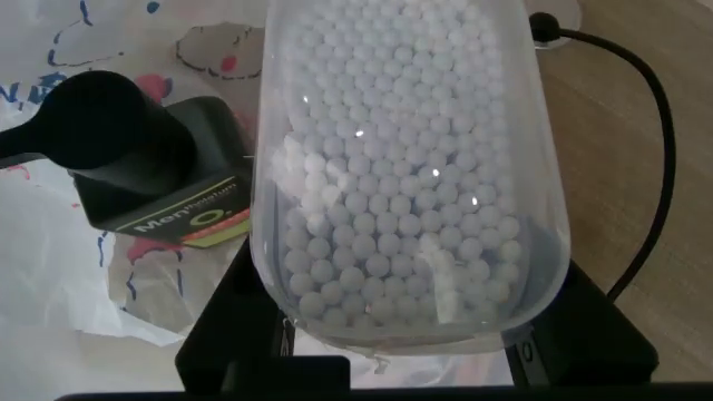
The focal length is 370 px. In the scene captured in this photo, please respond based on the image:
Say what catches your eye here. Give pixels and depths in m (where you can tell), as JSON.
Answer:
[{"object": "bag", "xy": [67, 277]}, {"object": "black cable", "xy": [668, 145]}, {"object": "black bottle", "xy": [111, 145], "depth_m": 0.097}]

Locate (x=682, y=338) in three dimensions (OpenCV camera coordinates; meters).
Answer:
(0.202, 0.087, 0.224)

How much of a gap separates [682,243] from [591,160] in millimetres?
79

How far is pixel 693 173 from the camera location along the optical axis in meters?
0.25

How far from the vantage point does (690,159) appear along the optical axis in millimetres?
251

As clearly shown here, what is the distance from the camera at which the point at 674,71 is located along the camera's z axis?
26.7 centimetres

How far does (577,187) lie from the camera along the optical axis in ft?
0.79

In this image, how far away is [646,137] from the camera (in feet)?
0.82

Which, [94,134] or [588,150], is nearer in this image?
[94,134]

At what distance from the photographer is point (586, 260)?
227 millimetres

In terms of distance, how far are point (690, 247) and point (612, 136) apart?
8.8 centimetres

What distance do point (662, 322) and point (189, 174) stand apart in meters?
0.28

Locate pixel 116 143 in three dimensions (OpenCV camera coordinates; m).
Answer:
(-0.064, -0.015, 0.097)

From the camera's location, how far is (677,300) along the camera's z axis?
0.755 feet

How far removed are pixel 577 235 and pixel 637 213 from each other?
44 millimetres

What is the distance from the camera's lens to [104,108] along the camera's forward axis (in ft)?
0.33

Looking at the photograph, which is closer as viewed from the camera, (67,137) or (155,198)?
(67,137)

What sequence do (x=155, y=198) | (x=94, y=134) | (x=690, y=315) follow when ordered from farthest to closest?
(x=690, y=315) > (x=155, y=198) > (x=94, y=134)
